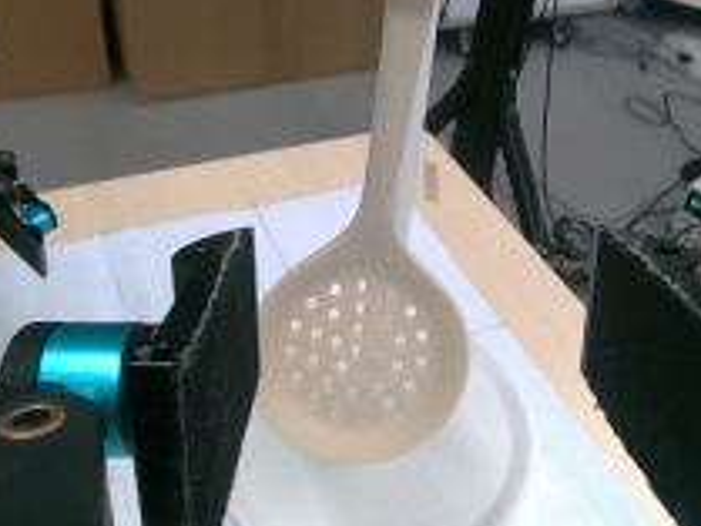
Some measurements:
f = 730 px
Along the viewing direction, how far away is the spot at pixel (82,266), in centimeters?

56.8

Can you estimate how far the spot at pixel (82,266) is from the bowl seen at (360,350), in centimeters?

31.5

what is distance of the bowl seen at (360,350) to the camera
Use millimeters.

340

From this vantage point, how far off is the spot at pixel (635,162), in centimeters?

195.5

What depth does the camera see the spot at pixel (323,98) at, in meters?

2.067

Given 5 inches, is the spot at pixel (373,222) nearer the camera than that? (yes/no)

no

